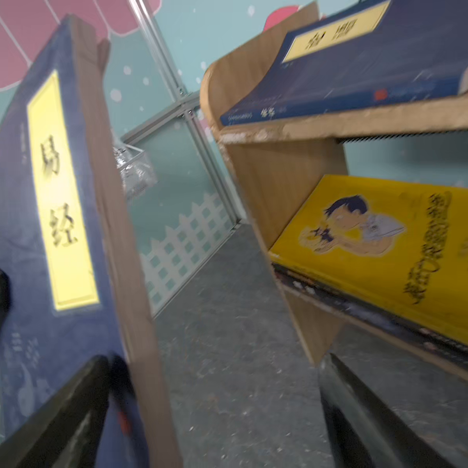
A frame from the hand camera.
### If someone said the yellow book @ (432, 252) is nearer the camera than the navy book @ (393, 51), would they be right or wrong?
wrong

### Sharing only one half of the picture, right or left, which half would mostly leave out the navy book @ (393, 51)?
left

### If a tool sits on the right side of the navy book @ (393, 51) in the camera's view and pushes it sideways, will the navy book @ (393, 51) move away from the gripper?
no

